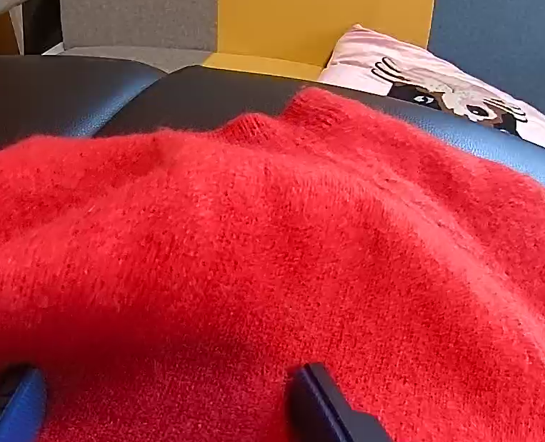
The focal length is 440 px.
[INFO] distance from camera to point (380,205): 15 cm.
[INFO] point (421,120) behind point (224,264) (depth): 14 cm.
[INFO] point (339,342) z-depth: 12 cm.
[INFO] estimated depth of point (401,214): 15 cm.
